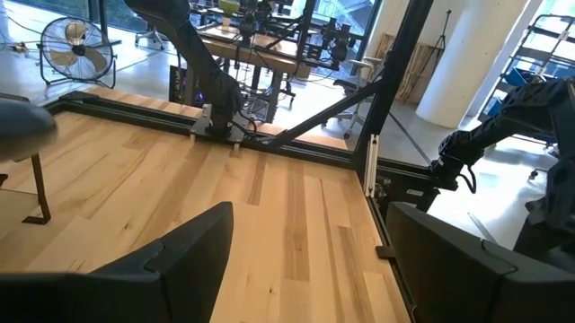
Please report the distance between the lens and the spot at 84,31. (in millimeters) Leave out the unit. 2958
Range to the spot at 344,37 (millimeters)? Leave out the unit. 2085
camera to the spot at 263,286 distance pls
(in millimeters) Leave out the unit. 405
Range to the spot at 154,68 (millimeters)? Leave out the unit. 3782
What is the depth value of the spot at 66,198 (millimeters)? Leave out the unit. 459
How far away from the viewer does the spot at 323,301 sit (millimeters)? Leave out the unit. 407
Estimate the camera's range to the spot at 373,171. (in millimeters) Leave out the unit. 704
What distance is there between the spot at 154,68 and the spot at 84,31 (millimeters)? Leave out the unit. 895
